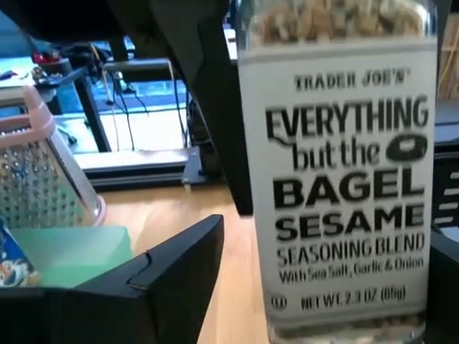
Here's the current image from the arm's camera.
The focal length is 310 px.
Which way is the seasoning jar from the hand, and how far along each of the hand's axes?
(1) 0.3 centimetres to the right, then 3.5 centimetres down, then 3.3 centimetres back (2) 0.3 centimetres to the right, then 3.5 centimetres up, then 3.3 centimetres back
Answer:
2
